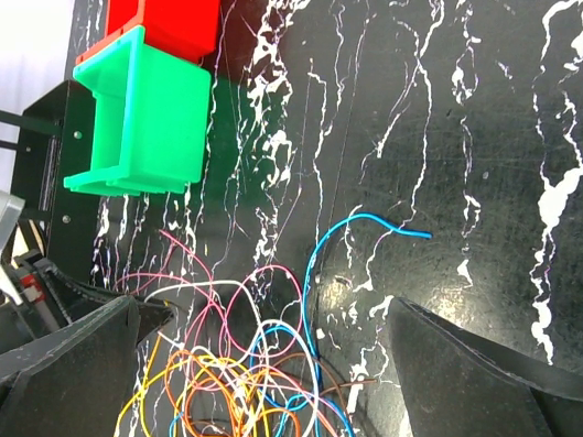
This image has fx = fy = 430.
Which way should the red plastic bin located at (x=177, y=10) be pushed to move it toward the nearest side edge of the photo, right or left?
left

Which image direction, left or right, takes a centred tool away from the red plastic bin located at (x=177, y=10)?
right

